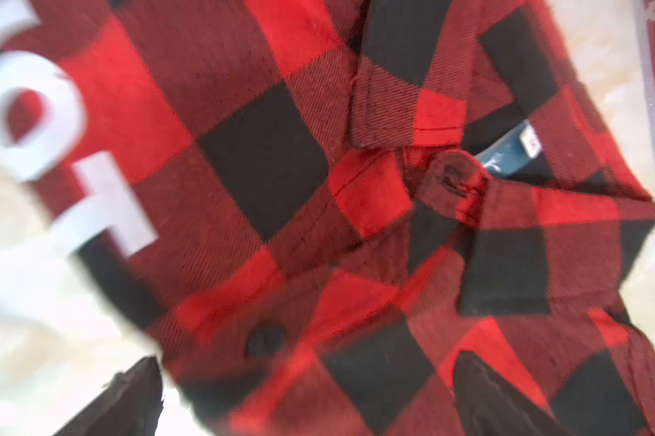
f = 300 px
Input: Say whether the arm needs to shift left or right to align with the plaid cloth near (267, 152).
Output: left
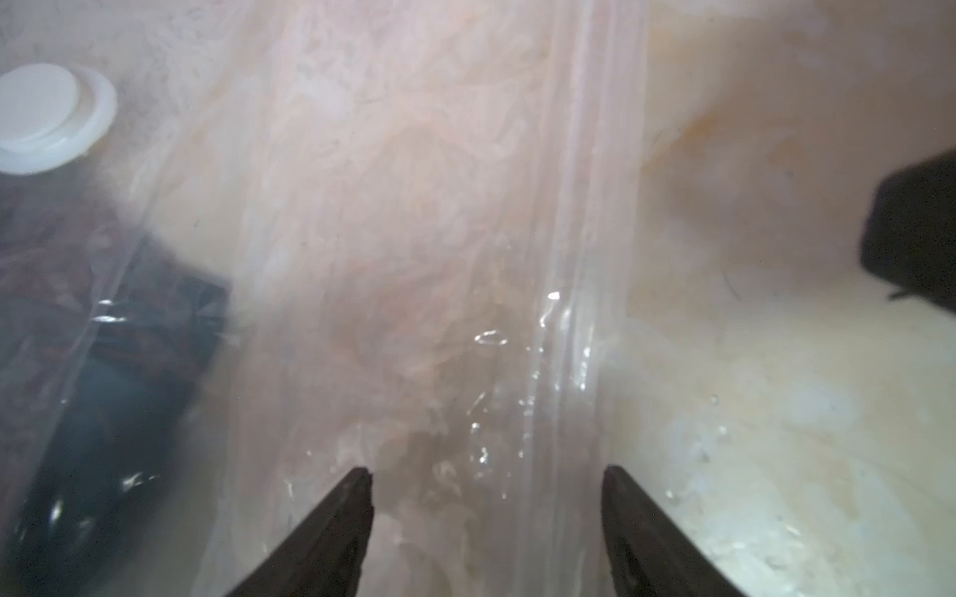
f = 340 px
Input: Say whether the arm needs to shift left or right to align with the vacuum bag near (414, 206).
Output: left
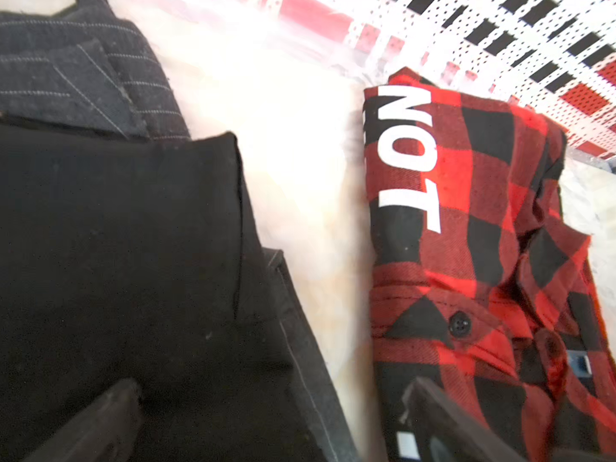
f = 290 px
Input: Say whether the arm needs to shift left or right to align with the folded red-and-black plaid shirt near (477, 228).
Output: right
